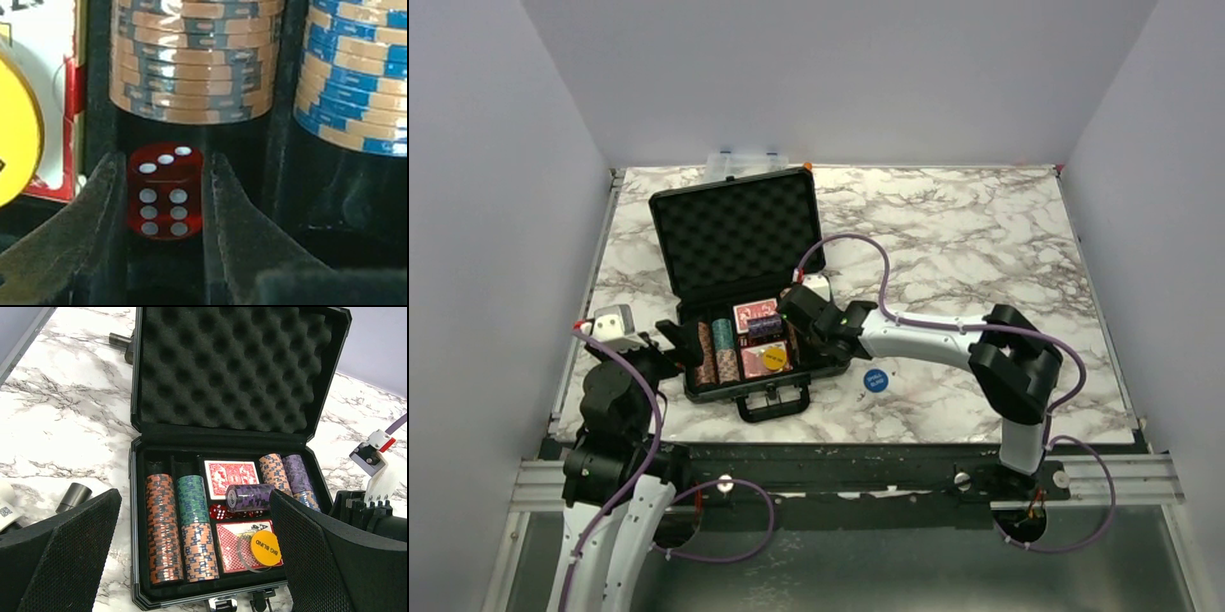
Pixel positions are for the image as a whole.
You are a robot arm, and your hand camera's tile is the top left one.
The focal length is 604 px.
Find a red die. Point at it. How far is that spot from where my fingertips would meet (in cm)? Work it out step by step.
Where the fingertips would meet: pixel (173, 168), depth: about 14.9 cm
Red die: pixel (165, 193), depth: about 14.1 cm
Forward = object depth - fingertip depth = 14.1 - 14.9 = -0.8 cm
Right of the fingertips: about -0.2 cm
Down from the fingertips: about 0.5 cm
Straight-line distance = sqrt(forward^2 + right^2 + down^2) = sqrt((-0.8)^2 + (-0.2)^2 + 0.5^2) = 1.0 cm
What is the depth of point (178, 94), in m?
0.13
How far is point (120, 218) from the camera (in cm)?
11.7
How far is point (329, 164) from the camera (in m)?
0.16
